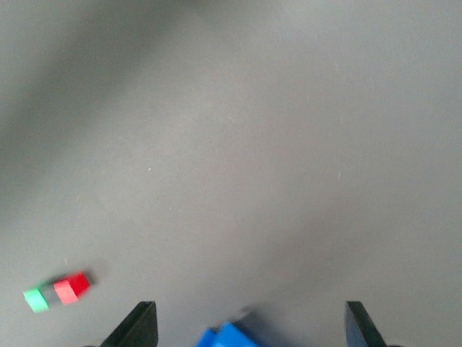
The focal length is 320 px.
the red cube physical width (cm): 5.7
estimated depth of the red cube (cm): 57.1
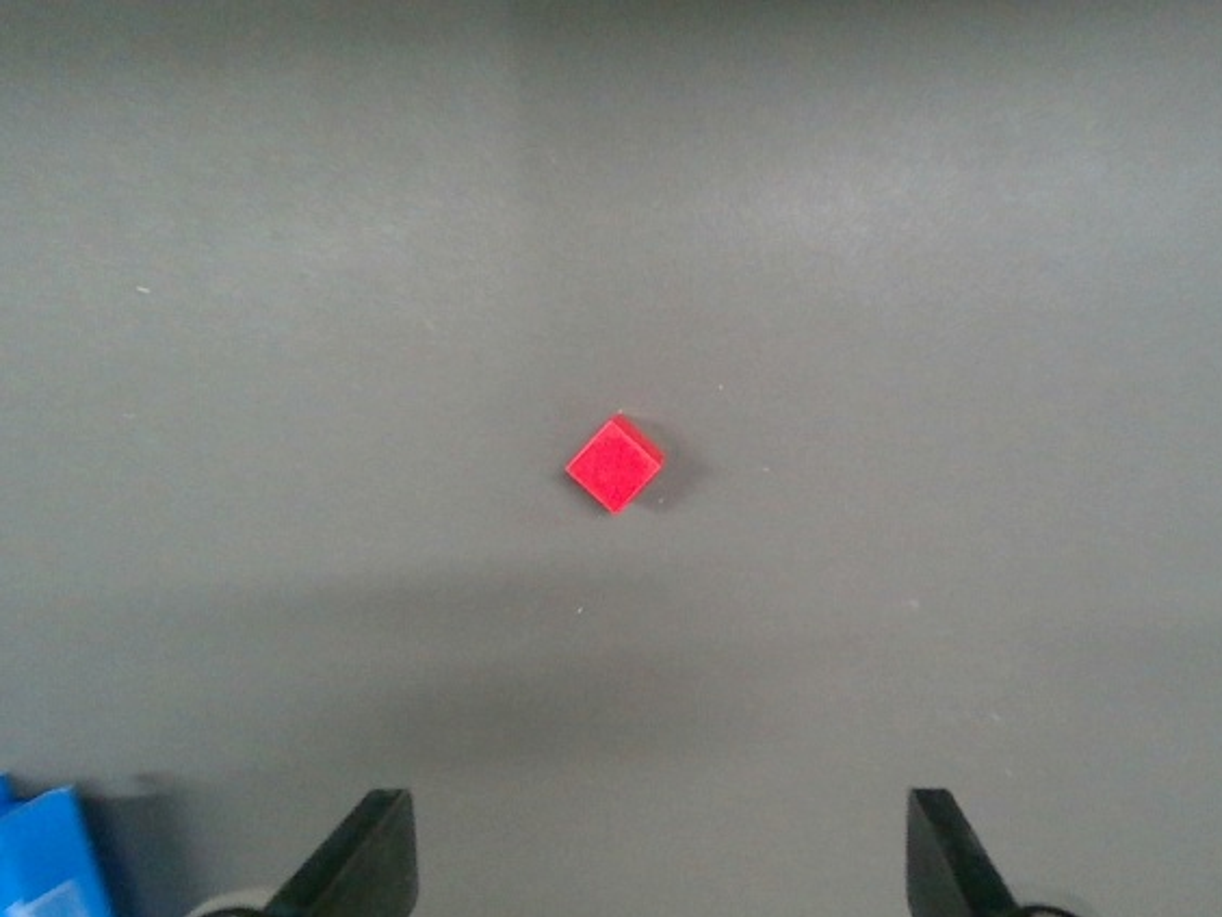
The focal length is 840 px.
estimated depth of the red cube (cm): 43.5
